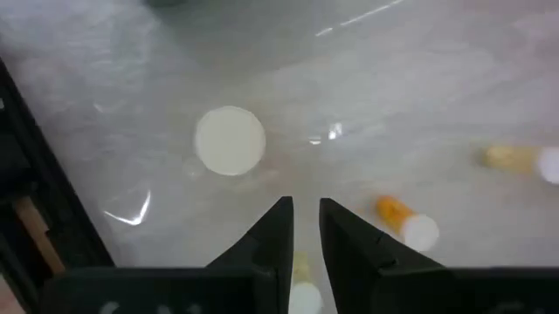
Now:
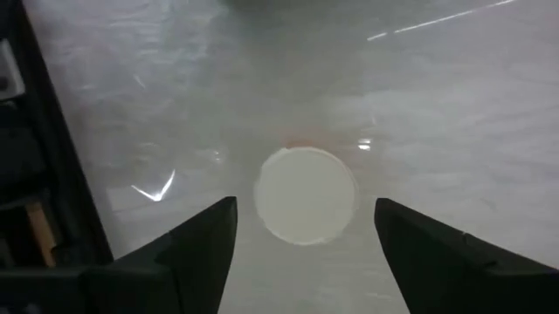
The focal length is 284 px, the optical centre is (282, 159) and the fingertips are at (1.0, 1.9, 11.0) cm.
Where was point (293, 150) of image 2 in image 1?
[217, 110]
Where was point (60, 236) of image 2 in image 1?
[51, 221]
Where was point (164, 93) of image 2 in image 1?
[118, 94]
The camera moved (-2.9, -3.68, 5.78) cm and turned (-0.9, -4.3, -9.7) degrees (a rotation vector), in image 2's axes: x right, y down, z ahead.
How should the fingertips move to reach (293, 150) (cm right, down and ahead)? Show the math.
In image 1: (217, 110)
Lens distortion: small
With the camera's turn undone = (217, 110) rotated by (0.9, 4.3, 9.7) degrees = (248, 98)
Parallax in y = 98 - 150 = -52 px
Pixels from centre = 98 - 159 = -61 px
Depth = (focal length × move down - pixels from centre × move ahead) / parallax = (284 × (-3.68) - (-61) × 5.78) / (-52) = (-1045.12 - (-352.58)) / (-52) = -692.54 / (-52) = 13.3 cm
Right of the camera = (x - centre x) × depth / focal length = (293 - 282) × 13.3 / 284 = 0.5 cm
Down from the camera = (y - centre y) × depth / focal length = (150 - 159) × 13.3 / 284 = -0.4 cm
From the fingertips = (right, down, depth) - fingertips = (0.5, -0.4, 13.3) - (1.0, 1.9, 11.0) = (-0.5, -2.3, 2.3) cm
Between the fingers? no
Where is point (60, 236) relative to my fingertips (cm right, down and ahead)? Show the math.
In image 1: (51, 221)
Lens distortion: small
With the camera's turn undone = (51, 221) rotated by (0.9, 4.3, 9.7) degrees = (79, 177)
Parallax in y = 177 - 236 = -59 px
Pixels from centre = 177 - 159 = 18 px
Depth = (focal length × move down - pixels from centre × move ahead) / parallax = (284 × (-3.68) - 18 × 5.78) / (-59) = (-1045.12 - 104.04) / (-59) = -1149.16 / (-59) = 19.5 cm
Right of the camera ≈ -15.4 cm
Down from the camera ≈ 5.4 cm
From the fingertips = (right, down, depth) - fingertips = (-15.4, 5.4, 19.5) - (1.0, 1.9, 11.0) = (-16.4, 3.5, 8.5) cm
Between the fingers? no
